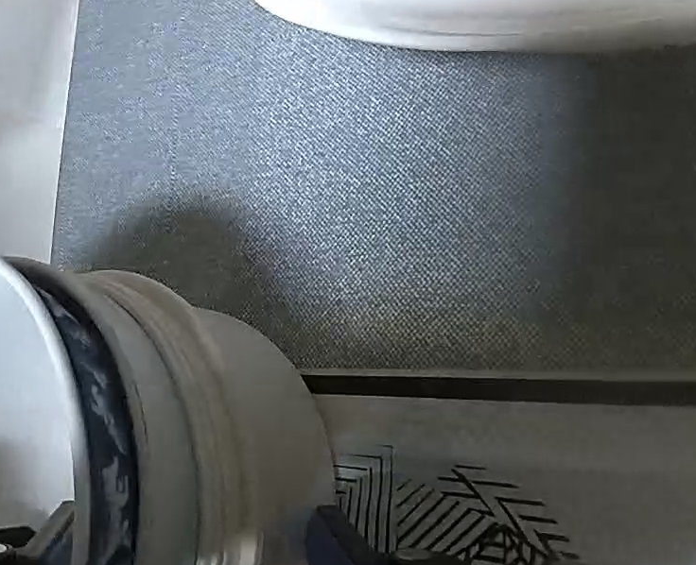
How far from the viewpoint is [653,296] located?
0.139 metres

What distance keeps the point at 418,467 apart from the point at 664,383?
62 millimetres

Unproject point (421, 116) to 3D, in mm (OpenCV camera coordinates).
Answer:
(20, -43, 183)

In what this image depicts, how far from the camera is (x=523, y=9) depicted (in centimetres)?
15.2

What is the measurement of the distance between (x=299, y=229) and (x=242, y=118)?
0.048m

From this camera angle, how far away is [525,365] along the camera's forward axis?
0.154m

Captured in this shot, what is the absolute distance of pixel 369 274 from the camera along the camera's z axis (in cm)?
18.4

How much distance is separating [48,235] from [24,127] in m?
0.066

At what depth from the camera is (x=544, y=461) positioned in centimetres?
14.7

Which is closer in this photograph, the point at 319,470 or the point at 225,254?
the point at 319,470

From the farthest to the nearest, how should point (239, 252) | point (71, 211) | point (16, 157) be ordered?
point (16, 157)
point (71, 211)
point (239, 252)

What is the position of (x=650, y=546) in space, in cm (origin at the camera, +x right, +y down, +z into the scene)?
(6.4, 5.1, 12.8)

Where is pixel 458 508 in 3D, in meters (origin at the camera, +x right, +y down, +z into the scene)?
(0.027, 0.051, 0.155)

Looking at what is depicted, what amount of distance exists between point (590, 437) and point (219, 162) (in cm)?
14.5

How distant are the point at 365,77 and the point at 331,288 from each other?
6.1cm

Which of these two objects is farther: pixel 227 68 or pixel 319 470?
pixel 227 68

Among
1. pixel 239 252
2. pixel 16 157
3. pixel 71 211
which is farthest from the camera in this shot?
pixel 16 157

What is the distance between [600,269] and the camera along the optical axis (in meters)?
0.148

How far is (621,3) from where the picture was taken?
0.452 feet

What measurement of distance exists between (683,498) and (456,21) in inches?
4.55

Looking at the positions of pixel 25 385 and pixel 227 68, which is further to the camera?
pixel 227 68

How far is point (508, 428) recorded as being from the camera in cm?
15.4

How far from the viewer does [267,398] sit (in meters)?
0.149
